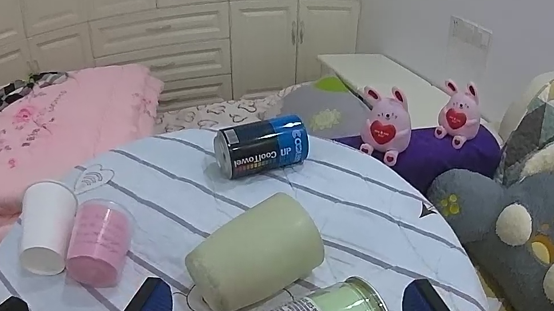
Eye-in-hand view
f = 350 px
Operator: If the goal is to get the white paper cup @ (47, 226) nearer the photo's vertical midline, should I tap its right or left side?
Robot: left
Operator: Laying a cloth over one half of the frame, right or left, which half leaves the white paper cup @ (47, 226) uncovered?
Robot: right
